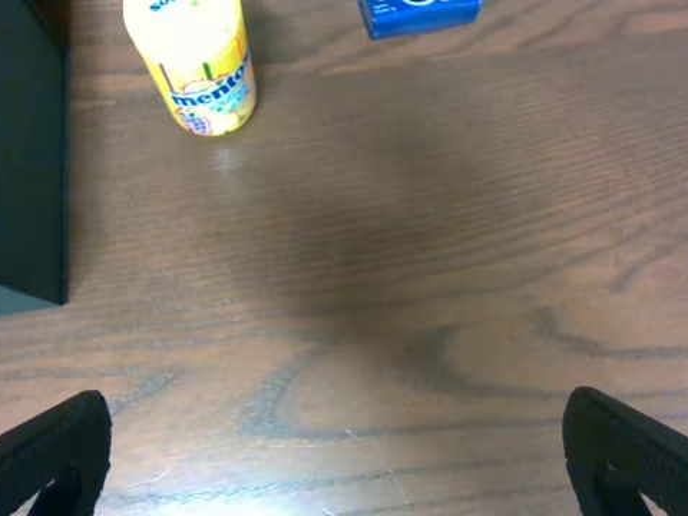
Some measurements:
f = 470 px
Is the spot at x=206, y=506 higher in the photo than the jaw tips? no
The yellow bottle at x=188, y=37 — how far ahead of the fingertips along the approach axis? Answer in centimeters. 16.9 centimeters
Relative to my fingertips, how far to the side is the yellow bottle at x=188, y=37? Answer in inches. 2.7 inches to the left
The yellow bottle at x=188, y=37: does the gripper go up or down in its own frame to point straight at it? up
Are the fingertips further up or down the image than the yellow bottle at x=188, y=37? down
